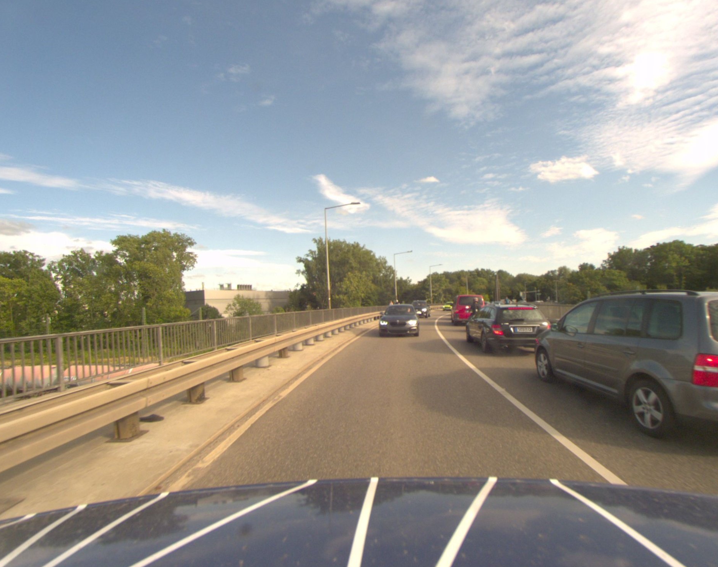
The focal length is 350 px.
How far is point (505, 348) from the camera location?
9.00 m

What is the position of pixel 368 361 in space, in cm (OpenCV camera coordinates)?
(28, 215, 959)

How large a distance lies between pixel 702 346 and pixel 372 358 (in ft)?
24.9

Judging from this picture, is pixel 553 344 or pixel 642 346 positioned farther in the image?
pixel 553 344

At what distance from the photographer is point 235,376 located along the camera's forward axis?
18.7 ft

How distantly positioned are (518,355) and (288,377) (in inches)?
269

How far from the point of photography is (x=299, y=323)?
18.8 m

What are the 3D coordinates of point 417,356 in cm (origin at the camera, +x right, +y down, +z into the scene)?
(174, 217, 1027)

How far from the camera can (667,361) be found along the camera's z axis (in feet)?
11.3

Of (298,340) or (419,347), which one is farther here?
(419,347)

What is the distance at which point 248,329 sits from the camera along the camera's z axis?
13.2 metres

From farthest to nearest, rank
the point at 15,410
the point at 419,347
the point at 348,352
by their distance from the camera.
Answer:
the point at 419,347 > the point at 348,352 > the point at 15,410

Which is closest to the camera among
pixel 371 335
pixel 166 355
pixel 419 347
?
pixel 166 355

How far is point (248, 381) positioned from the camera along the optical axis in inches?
273

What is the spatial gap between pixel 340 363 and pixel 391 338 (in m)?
6.39

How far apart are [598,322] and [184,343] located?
9307mm

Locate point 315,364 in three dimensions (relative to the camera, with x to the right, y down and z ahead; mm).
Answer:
(-1106, 2060, 8892)

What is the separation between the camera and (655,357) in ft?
11.7

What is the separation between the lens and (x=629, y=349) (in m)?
4.00

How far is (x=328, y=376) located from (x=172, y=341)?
426cm

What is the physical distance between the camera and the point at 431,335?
16.3m

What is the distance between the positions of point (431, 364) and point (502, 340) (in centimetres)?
201

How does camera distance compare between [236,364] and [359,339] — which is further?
[359,339]
